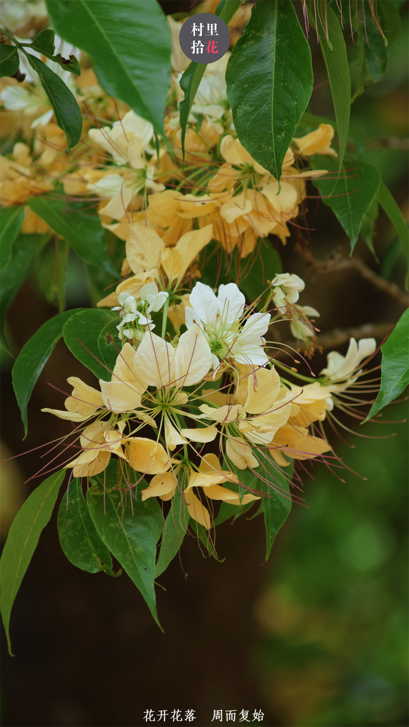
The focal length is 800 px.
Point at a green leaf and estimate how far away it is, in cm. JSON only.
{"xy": [337, 75], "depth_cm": 45.2}
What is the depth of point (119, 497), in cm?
44.2
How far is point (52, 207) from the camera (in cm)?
60.5
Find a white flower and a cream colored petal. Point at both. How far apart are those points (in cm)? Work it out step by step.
White flower: pixel (228, 325), depth ≈ 44.6 cm
Cream colored petal: pixel (192, 358), depth ≈ 41.4 cm
Difference in the image plane ≈ 2.7 cm
Depth difference = 44.6 - 41.4 = 3.2 cm
Total distance = √(difference in the image plane² + depth difference²) = √(2.7² + 3.2²) = 4.2 cm
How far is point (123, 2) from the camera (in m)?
0.389
